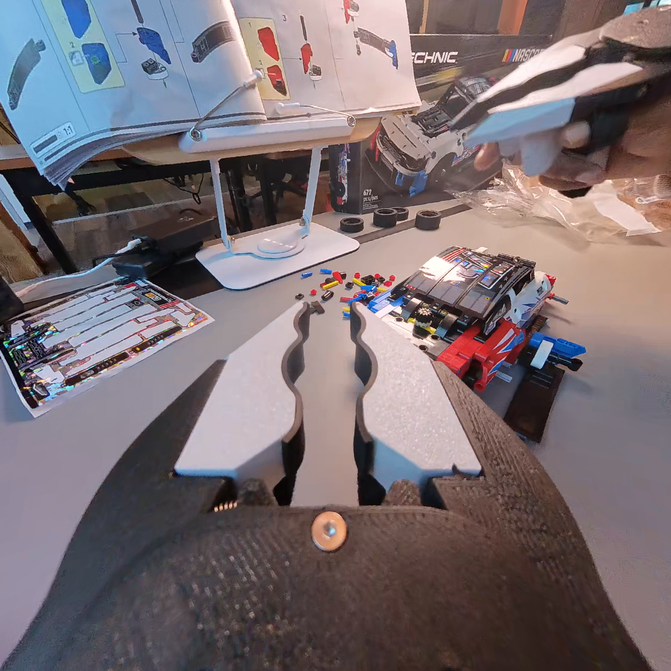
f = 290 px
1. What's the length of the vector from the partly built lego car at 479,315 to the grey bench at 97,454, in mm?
290
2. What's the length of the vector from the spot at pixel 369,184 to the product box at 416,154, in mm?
105
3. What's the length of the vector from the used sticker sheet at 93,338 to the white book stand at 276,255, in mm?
243
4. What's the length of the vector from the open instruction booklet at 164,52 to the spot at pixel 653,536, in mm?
492
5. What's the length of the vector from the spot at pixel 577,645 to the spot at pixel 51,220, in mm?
4044
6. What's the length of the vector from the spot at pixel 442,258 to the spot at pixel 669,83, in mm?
162
